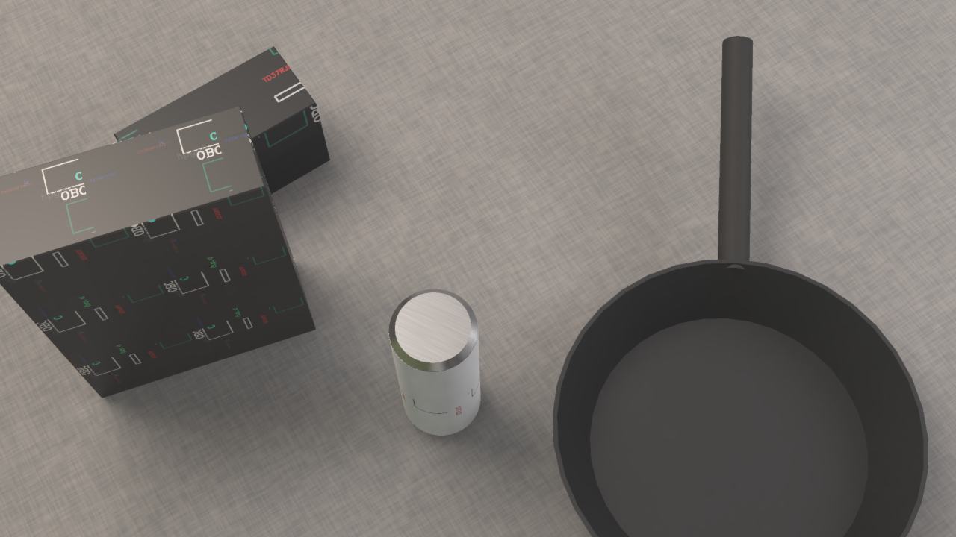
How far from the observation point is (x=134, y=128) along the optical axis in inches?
33.51

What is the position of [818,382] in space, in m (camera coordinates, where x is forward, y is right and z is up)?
(0.846, 0.234, -0.079)

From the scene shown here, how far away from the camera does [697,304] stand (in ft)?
2.82

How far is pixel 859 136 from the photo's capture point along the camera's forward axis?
0.93m

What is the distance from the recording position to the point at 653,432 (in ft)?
2.73

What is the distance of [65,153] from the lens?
0.94 m

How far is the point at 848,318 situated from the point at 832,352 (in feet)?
0.10

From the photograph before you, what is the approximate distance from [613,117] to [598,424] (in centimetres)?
24.7

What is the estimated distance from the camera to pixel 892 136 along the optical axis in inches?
36.72

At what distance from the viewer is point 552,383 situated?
0.85 meters

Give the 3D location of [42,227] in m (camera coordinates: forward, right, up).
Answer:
(0.672, -0.238, 0.022)

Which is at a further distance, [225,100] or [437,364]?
[225,100]

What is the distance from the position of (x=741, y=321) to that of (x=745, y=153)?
118 millimetres

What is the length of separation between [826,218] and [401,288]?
1.036 ft

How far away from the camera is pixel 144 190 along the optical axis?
0.68 metres

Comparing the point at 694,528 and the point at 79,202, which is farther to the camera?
the point at 694,528

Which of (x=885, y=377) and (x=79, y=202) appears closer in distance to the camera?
(x=79, y=202)

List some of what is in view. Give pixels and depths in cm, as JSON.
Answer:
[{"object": "box", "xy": [152, 253], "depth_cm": 70.4}, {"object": "pan", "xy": [738, 392], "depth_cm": 84.4}]
